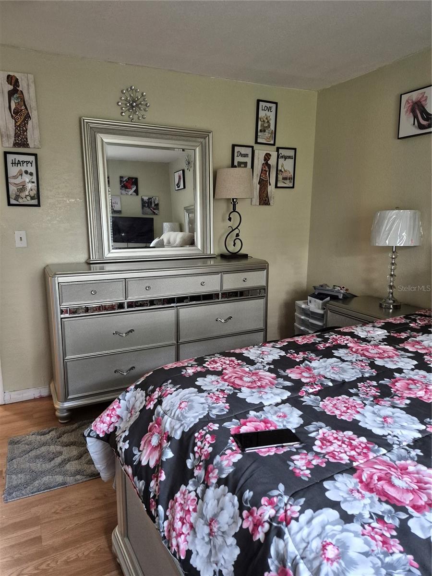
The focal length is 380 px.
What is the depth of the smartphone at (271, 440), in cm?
103.4
